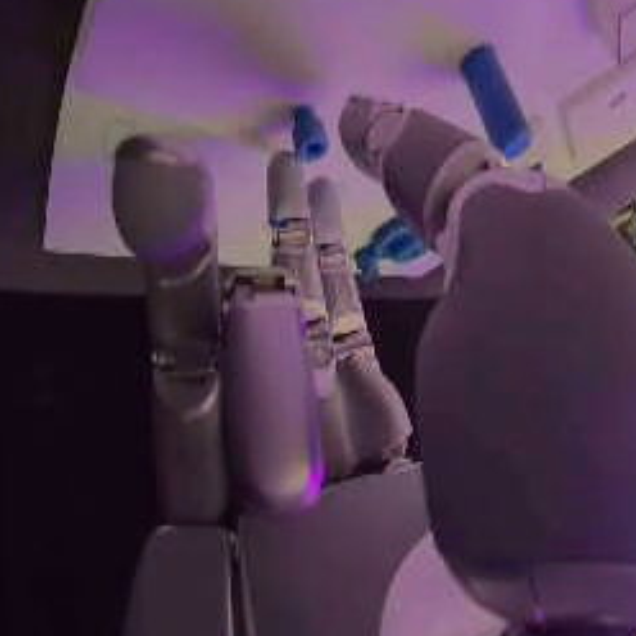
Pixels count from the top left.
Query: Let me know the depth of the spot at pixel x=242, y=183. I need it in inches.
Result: Maybe 6.6 in.
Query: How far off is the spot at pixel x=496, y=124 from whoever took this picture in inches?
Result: Somewhere near 4.2 in.
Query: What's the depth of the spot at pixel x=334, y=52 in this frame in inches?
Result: Roughly 4.4 in.
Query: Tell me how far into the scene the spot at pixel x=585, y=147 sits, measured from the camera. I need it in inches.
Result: It's about 8.4 in away.
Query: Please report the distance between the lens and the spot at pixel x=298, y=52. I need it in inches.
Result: That's 4.2 in.
